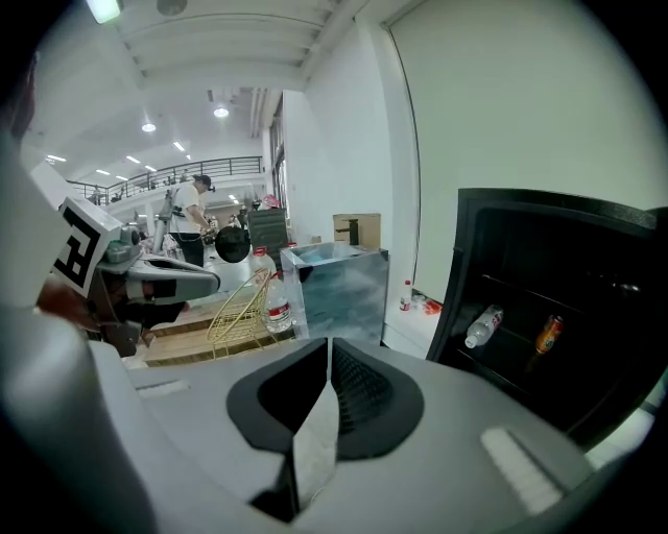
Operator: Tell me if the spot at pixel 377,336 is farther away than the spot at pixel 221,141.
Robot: no
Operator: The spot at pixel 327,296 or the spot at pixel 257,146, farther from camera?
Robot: spot at pixel 257,146
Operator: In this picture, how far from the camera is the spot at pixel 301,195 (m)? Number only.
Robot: 2.08
